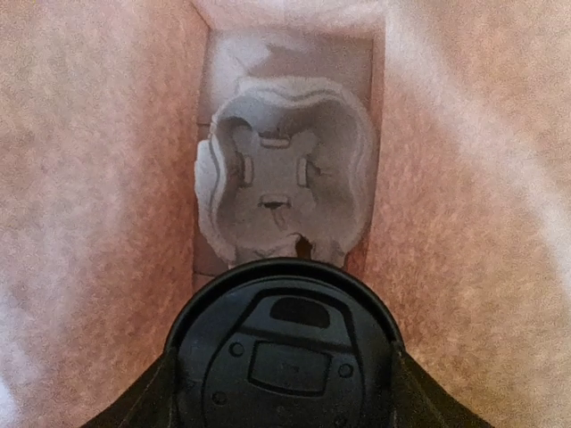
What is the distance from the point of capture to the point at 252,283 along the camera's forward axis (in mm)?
91

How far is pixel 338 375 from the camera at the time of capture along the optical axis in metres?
0.077

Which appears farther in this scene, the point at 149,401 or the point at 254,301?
the point at 254,301

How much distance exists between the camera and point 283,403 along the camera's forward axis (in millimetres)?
73

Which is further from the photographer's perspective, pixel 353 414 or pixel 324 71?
pixel 324 71

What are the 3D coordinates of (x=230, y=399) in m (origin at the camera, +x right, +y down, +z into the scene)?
(-0.013, 0.052, 0.074)

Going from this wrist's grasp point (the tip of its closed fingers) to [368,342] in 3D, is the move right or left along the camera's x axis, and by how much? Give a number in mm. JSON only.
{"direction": "right", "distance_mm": 25}

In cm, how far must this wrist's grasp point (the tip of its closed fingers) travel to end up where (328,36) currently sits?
20.3

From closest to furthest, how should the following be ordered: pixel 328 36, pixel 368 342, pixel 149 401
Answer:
pixel 149 401
pixel 368 342
pixel 328 36

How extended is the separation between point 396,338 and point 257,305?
4.4cm

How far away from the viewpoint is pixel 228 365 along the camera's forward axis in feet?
0.260

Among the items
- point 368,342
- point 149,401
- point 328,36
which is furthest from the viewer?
point 328,36

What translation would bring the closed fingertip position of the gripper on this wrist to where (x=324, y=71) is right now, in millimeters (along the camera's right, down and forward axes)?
(31, -148, 103)

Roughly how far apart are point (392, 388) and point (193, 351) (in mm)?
57

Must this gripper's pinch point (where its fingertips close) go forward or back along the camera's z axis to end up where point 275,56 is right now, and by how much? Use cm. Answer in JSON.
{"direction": "forward", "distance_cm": 10.2}

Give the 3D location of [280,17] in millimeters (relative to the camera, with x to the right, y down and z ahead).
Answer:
(2, -138, 189)

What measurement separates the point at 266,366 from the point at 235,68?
0.190 m

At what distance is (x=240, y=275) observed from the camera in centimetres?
9.3

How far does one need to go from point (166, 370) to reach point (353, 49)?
0.702 feet

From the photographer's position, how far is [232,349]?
3.23 inches

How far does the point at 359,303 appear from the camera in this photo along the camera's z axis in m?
0.088

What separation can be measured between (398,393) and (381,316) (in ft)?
0.088

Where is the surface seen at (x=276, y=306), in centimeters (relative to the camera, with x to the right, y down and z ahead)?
(-0.1, 2.8, 8.7)

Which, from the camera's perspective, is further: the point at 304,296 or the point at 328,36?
the point at 328,36

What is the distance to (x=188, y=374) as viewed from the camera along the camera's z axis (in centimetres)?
7.9

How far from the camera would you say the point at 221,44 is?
7.69 inches
